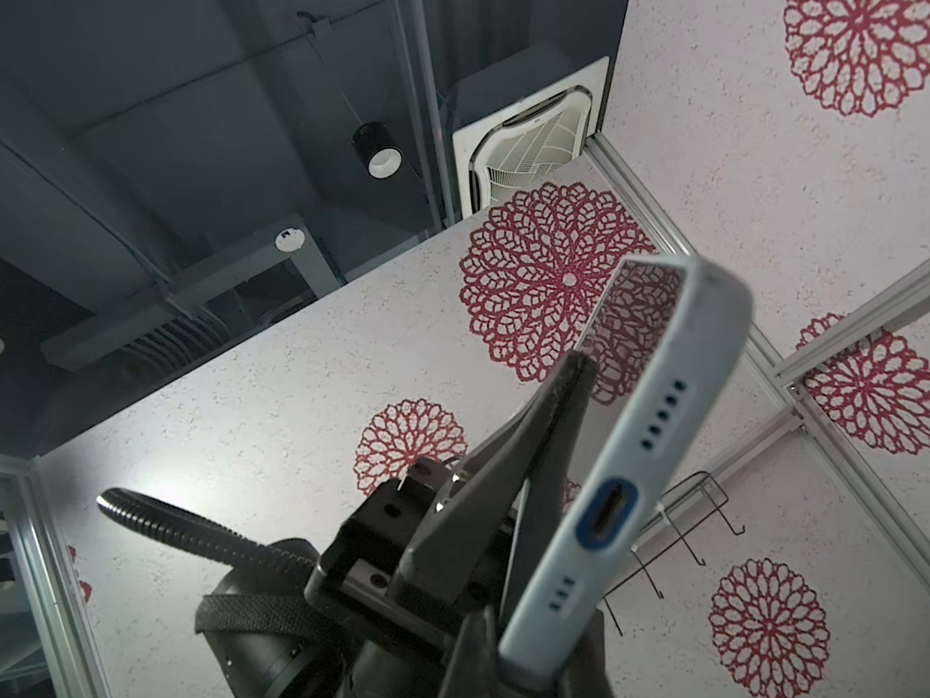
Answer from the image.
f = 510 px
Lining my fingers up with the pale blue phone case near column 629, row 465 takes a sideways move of 0.015 m right.
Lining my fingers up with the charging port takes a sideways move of 0.013 m right.
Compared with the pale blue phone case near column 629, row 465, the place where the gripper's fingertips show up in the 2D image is lower.
